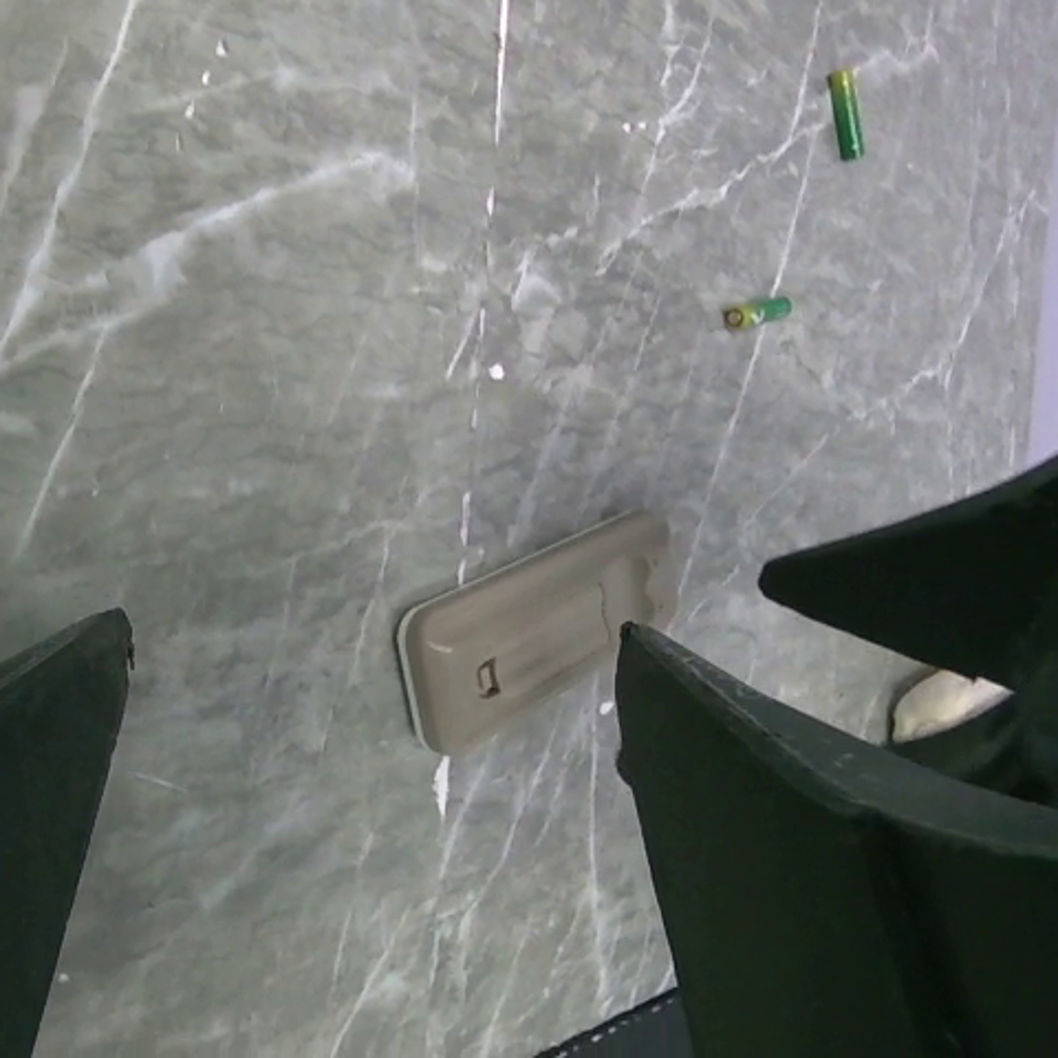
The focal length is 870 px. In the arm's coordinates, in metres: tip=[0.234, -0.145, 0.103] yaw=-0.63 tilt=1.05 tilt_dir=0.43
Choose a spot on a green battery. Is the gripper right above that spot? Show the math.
Green battery: at (843, 82)
Going straight down, the gripper lands at: (144, 594)
Error right in the image ≈ 0.357 m
Error up in the image ≈ 0.243 m
Image right, in the arm's axes = (cos(yaw), sin(yaw)) = (cos(-0.63), sin(-0.63)) = (0.808, -0.589)
Image up, in the arm's axes = (-sin(yaw), cos(yaw)) = (0.589, 0.808)
Move = error right × image right + error up × image up = 0.357 × (0.808, -0.589) + 0.243 × (0.589, 0.808) = (0.432, -0.014) m
New position = tip + move = (0.234, -0.145) + (0.432, -0.014) = (0.666, -0.159) m
Distance to move = √(0.432² + (-0.014)²) = 0.432 m
Lined up (within 0.02 m)? 0.432 ≥ 0.02, so no
